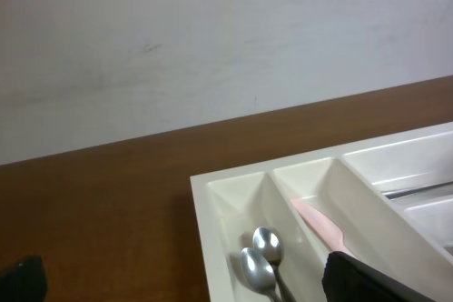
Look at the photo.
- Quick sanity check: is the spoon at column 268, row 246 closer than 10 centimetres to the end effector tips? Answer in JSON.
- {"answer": false}
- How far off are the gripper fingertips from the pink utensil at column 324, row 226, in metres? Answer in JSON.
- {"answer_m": 0.265}
